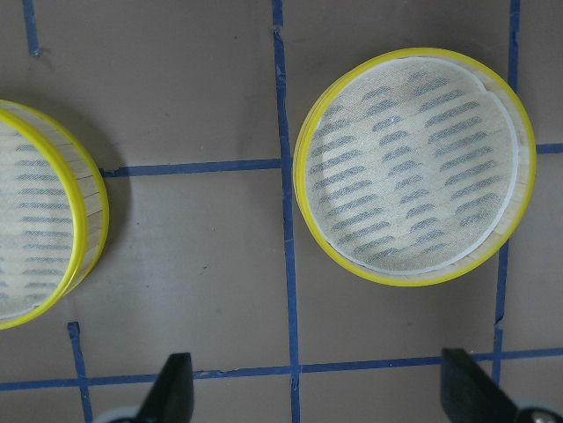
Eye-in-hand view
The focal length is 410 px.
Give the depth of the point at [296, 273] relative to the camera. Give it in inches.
18.0 in
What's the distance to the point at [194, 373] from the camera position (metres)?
0.476 m
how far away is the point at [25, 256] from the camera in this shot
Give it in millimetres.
414 mm
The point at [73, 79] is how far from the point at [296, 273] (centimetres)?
30.8 cm
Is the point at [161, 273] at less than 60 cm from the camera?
Yes
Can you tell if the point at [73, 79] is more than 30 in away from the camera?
No
